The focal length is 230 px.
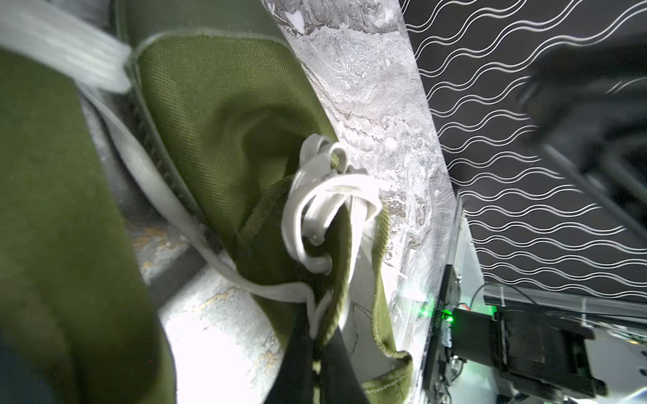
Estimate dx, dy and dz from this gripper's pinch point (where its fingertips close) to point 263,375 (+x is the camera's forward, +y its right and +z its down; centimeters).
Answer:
(4.3, -3.4, 5.4)

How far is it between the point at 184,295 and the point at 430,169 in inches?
15.87

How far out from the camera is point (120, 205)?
0.320ft

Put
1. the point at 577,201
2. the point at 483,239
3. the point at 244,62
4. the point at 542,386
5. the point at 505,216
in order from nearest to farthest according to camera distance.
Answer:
the point at 244,62 < the point at 542,386 < the point at 577,201 < the point at 505,216 < the point at 483,239

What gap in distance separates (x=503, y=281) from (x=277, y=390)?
758 millimetres

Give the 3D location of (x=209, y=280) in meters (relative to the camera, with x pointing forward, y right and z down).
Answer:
(0.120, -0.058, 0.044)

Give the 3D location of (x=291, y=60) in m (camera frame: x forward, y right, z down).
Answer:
(0.154, -0.019, -0.084)

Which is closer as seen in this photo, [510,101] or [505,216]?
[510,101]

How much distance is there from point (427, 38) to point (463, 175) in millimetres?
283

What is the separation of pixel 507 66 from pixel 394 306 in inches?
16.39

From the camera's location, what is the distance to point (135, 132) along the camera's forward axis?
100 millimetres

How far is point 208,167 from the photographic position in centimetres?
10.7

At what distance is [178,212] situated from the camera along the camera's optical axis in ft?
0.35

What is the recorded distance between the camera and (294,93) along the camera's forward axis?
148mm

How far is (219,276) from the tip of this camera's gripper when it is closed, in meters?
0.06

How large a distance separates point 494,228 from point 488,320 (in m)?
0.30

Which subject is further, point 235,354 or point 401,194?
point 401,194

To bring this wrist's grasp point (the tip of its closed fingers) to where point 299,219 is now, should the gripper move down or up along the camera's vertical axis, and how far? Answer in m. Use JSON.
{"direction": "up", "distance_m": 0.041}

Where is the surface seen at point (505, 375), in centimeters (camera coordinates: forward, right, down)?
(29.4, 24.3, 22.4)

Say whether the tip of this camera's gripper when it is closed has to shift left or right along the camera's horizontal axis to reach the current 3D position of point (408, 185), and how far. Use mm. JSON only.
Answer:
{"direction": "right", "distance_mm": 128}

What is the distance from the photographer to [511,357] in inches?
11.39

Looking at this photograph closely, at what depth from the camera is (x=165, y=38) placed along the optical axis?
0.10 metres

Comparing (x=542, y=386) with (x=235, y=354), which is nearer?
(x=235, y=354)

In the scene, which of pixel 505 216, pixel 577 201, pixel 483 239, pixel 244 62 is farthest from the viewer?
pixel 483 239

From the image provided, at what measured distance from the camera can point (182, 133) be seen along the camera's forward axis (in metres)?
0.10

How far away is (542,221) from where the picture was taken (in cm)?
47.4

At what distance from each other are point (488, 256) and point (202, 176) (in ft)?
2.33
